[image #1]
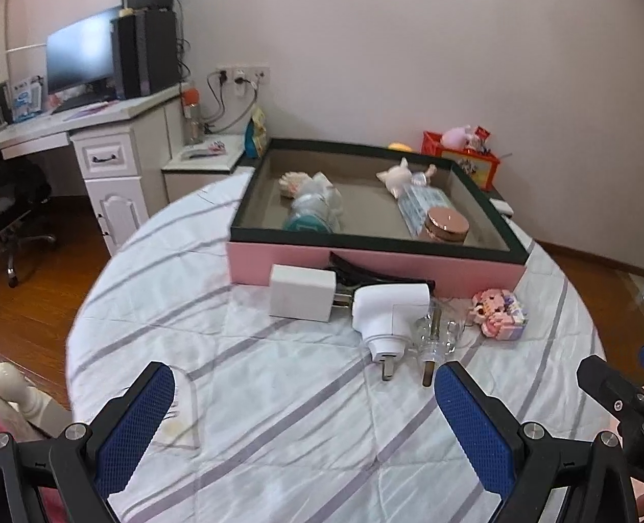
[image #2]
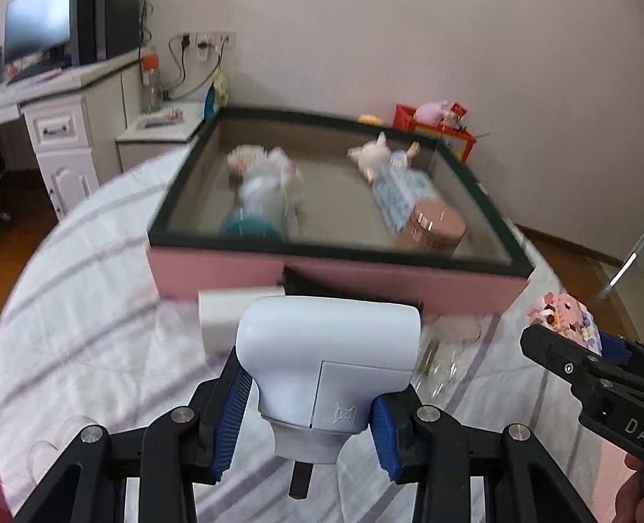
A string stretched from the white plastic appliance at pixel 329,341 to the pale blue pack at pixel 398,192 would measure 0.228 m.
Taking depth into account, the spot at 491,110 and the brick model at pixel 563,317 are 1.533 m apart.
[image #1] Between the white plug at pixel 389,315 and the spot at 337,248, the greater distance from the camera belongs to the spot at 337,248.
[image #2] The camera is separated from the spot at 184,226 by 0.223 m.
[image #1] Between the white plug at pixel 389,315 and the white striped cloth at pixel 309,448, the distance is 0.105 m.
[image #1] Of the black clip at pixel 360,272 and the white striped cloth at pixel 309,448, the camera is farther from the black clip.
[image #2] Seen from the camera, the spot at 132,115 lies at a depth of 0.997 m.
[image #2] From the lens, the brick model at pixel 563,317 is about 0.139 m away.
